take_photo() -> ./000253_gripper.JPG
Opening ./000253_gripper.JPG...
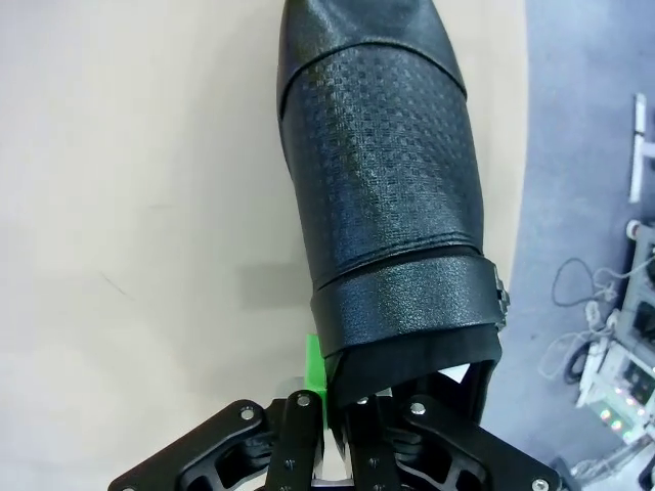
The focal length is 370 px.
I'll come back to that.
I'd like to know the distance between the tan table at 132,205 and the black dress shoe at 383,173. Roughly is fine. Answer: about 15 centimetres
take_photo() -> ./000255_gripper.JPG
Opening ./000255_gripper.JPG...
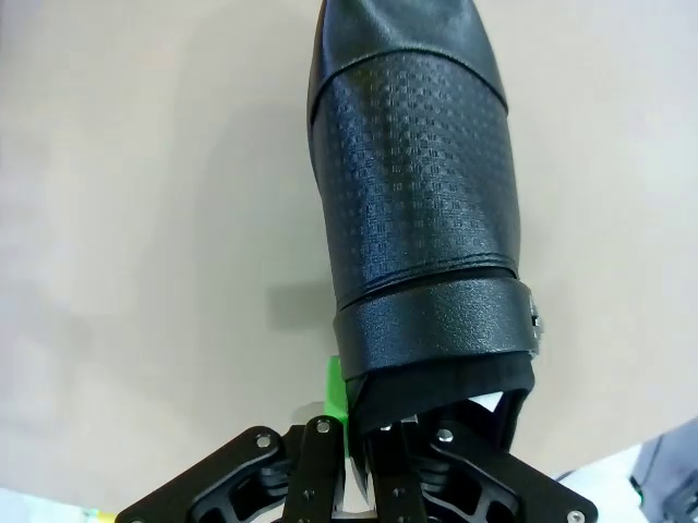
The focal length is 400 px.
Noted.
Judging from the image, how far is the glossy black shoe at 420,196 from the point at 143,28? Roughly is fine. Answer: about 21 centimetres
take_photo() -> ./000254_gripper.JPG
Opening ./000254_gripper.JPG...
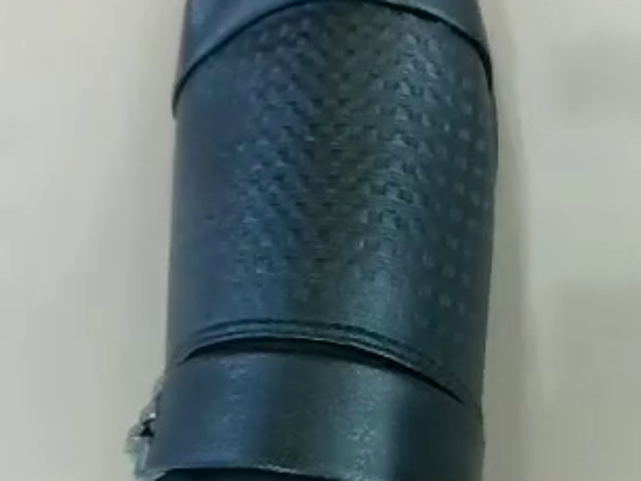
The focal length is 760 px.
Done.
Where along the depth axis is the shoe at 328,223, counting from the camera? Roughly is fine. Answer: about 15 centimetres
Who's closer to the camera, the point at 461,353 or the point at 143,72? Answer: the point at 461,353
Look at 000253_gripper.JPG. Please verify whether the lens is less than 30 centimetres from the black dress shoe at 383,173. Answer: yep
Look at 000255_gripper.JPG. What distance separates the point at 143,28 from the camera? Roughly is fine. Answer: about 19 centimetres
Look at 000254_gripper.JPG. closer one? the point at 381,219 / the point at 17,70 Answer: the point at 381,219
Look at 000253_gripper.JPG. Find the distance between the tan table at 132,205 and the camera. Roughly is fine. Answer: about 18 centimetres
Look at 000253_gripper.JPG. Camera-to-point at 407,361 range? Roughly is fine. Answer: about 10 centimetres
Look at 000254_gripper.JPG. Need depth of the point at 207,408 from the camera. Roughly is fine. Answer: about 14 centimetres
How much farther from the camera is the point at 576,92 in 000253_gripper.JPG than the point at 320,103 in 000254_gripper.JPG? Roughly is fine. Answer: 96 centimetres
